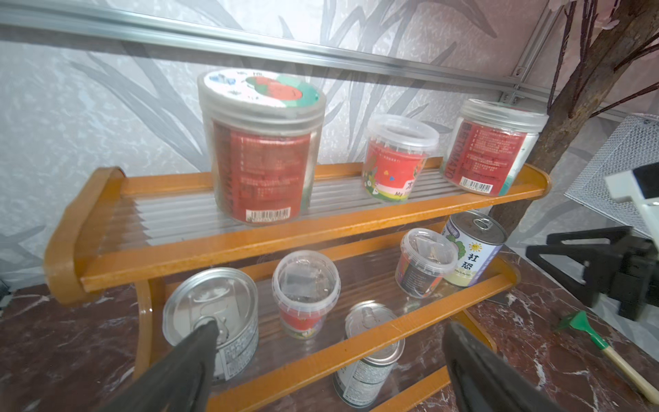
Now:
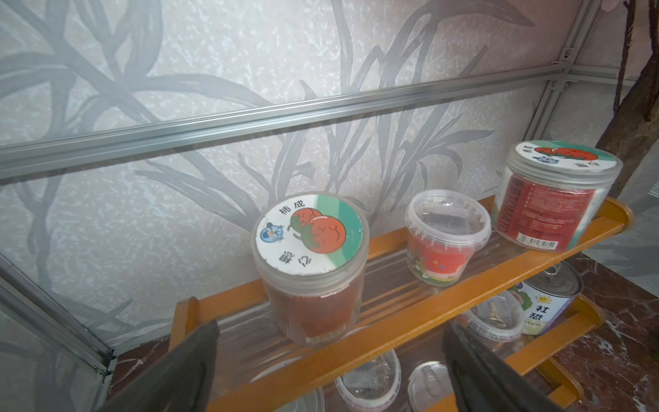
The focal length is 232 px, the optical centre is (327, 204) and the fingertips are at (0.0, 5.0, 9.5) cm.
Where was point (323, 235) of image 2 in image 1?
[278, 91]
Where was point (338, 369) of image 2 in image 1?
[276, 241]
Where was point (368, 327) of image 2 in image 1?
[315, 218]
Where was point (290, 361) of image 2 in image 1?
[225, 232]
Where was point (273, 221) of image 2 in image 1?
[226, 75]
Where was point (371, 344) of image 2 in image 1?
[315, 229]
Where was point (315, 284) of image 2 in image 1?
[263, 117]
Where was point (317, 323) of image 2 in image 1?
[260, 186]
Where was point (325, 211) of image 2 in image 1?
[284, 82]
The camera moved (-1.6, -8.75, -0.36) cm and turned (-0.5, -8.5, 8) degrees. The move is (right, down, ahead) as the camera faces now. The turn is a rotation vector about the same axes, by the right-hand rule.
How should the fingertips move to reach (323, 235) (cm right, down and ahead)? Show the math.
Same point in image 1: (278, 91)
Lens distortion: small
Without the rotation = (278, 91) rotated by (0.5, 8.5, -8) degrees = (298, 97)
Shift in y = 97 - 235 = -138 px
Pixels from centre = 97 - 204 = -107 px
Depth = (focal length * move down - pixels from centre * move ahead) / shift = (232 * (-8.75) - (-107) * (-0.36)) / (-138) = (-2030 - 38.52) / (-138) = -2068.52 / (-138) = 15.0 cm
Right of the camera = (x - centre x) * depth / focal length = (323 - 327) * 15.0 / 232 = -0.3 cm
Down from the camera = (y - centre y) * depth / focal length = (235 - 204) * 15.0 / 232 = 2.0 cm
Offset = (right, down, depth) - fingertips = (-0.3, 2.0, 15.0) - (0.0, 5.0, 9.5) = (-0.3, -3.0, 5.5) cm
Would closing now pinch that exact spot? no
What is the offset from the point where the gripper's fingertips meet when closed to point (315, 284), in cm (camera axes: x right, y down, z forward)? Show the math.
Same point in image 1: (263, 117)
Lens distortion: small
Without the rotation = (263, 117) rotated by (0.5, 8.5, -8) degrees = (287, 125)
Shift in y = 125 - 284 = -159 px
Pixels from centre = 125 - 204 = -79 px
Depth = (focal length * move down - pixels from centre * move ahead) / shift = (232 * (-8.75) - (-79) * (-0.36)) / (-159) = (-2030 - 28.44) / (-159) = -2058.44 / (-159) = 12.9 cm
Right of the camera: about -0.7 cm
Down from the camera: about 4.2 cm
Offset = (right, down, depth) - fingertips = (-0.7, 4.2, 12.9) - (0.0, 5.0, 9.5) = (-0.7, -0.8, 3.4) cm
Would closing now pinch that exact spot? no
